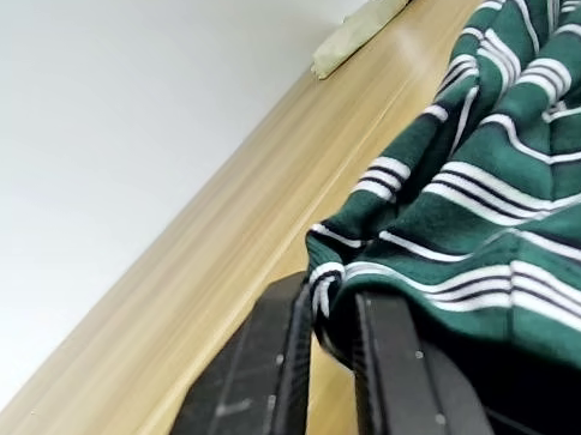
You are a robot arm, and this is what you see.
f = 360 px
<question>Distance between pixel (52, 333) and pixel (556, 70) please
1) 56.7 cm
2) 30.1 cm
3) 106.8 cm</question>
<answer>1</answer>
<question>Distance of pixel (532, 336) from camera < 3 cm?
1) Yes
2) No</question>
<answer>2</answer>
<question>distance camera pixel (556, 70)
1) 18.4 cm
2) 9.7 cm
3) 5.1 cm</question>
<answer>2</answer>
